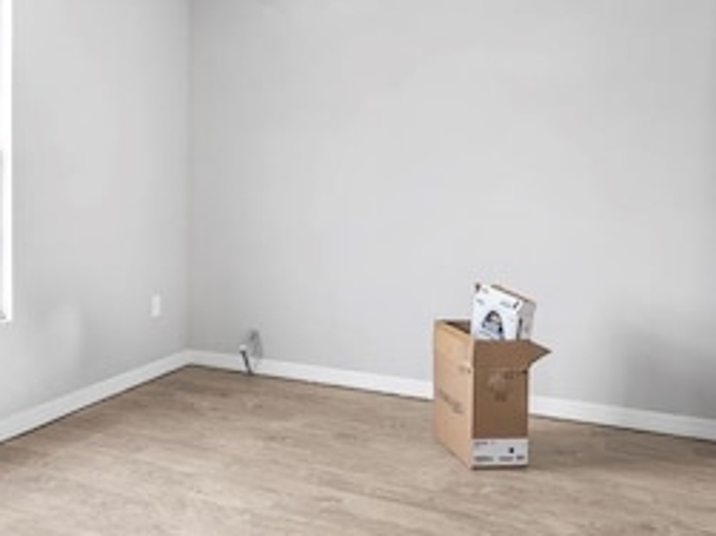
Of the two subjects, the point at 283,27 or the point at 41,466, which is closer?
the point at 41,466

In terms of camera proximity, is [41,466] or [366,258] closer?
[41,466]

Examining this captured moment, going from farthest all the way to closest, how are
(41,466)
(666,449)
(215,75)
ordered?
(215,75)
(666,449)
(41,466)

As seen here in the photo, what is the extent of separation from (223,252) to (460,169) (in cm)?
157

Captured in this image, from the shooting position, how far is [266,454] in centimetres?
353

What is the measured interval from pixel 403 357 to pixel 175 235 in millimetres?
1590

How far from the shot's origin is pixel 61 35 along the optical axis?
12.0ft

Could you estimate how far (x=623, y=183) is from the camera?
4.16 metres

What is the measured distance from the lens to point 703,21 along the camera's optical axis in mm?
3963

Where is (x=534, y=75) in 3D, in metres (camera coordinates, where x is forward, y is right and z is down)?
(4.22, 0.87, -1.03)

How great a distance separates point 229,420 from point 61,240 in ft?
4.17

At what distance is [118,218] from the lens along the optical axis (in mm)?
4240

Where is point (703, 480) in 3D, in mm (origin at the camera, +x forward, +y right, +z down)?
(3619, 1336, 835)

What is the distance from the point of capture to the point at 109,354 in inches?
167

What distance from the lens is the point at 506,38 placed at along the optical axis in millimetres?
4243

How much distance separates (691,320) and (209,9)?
3.20m

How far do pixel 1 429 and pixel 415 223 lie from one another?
2.46 metres

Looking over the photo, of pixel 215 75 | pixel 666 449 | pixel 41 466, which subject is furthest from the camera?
pixel 215 75

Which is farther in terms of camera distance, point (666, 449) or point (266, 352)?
point (266, 352)

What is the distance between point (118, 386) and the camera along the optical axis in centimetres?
432

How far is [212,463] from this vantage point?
3.37m

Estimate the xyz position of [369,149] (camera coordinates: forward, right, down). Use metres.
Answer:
(4.54, 0.03, -0.71)

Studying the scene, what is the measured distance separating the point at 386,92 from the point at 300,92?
529 mm
